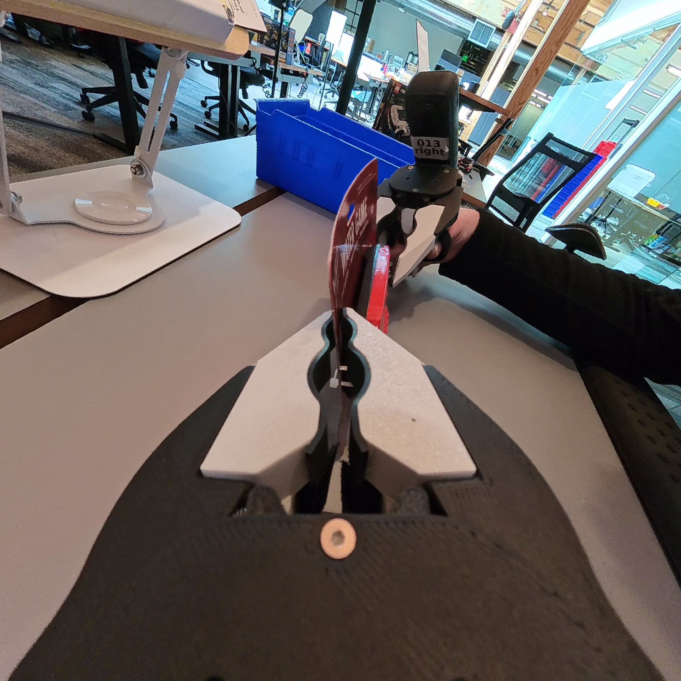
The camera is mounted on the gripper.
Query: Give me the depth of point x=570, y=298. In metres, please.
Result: 0.368 metres
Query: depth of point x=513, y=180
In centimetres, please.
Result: 221.6 centimetres
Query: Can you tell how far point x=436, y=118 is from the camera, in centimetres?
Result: 26.5 centimetres
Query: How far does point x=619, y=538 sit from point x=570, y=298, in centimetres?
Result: 26.5 centimetres
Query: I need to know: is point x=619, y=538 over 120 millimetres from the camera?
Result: Yes
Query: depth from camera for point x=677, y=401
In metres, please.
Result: 0.621 metres
